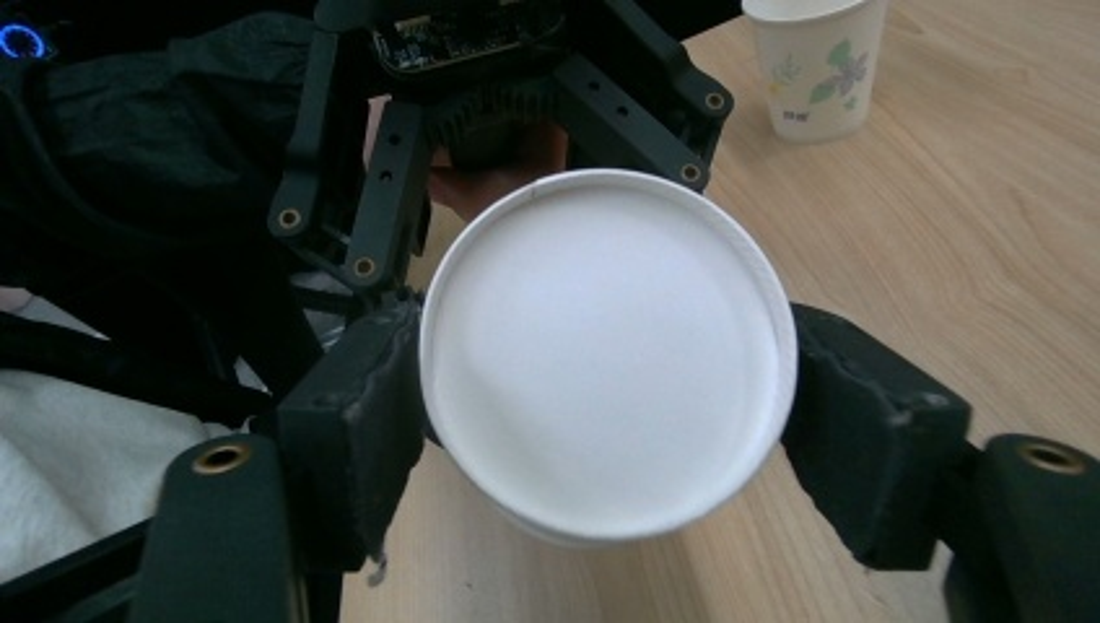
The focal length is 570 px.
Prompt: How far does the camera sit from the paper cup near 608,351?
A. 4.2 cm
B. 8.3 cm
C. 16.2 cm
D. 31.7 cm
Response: B. 8.3 cm

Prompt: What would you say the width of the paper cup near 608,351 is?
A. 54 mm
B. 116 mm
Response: A. 54 mm

